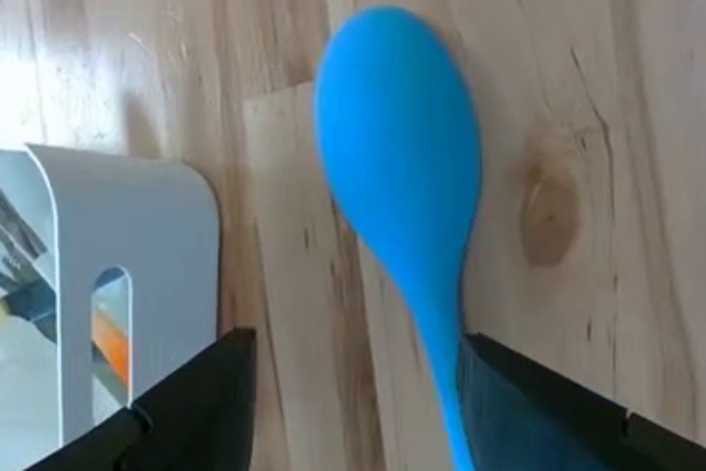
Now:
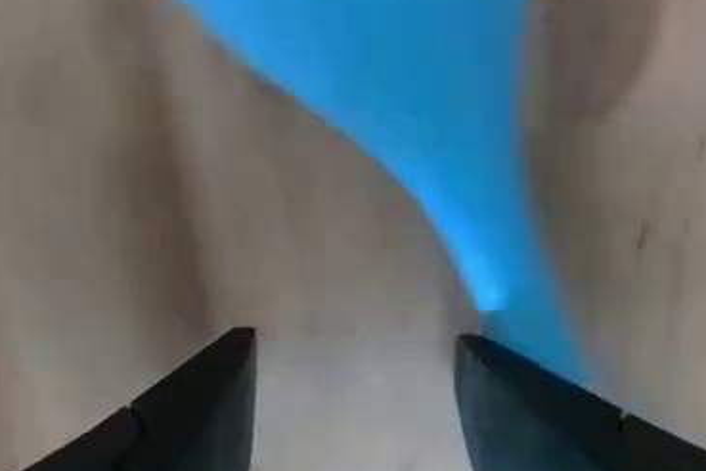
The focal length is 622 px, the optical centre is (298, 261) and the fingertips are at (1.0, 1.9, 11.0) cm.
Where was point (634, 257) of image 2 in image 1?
[583, 347]
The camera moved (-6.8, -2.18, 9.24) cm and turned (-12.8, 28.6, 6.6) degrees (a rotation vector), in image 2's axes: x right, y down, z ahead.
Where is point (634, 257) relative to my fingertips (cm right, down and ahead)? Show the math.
Match in image 1: (583, 347)
Lens distortion: small
Without the rotation = (583, 347) rotated by (12.8, -28.6, -6.6) degrees = (253, 190)
Parallax in x = 253 − 634 = -381 px
Pixels from centre = 253 − 298 = -45 px
Depth = (focal length × move right − pixels from centre × move ahead) ÷ parallax = (622 × (-6.8) − (-45) × 9.24) ÷ (-381) = (-4229.6 − (-415.8)) ÷ (-381) = -3813.8 ÷ (-381) = 10.0 cm
Right of the camera = (x − centre x) × depth ÷ focal length = (634 − 298) × 10.0 ÷ 622 = 5.4 cm
Down from the camera = (y − centre y) × depth ÷ focal length = (257 − 261) × 10.0 ÷ 622 = -0.1 cm
Offset = (right, down, depth) − fingertips = (5.4, -0.1, 10.0) − (1.0, 1.9, 11.0) = (4.4, -2.0, -1.0) cm
Would the fingertips close on that exact spot? no
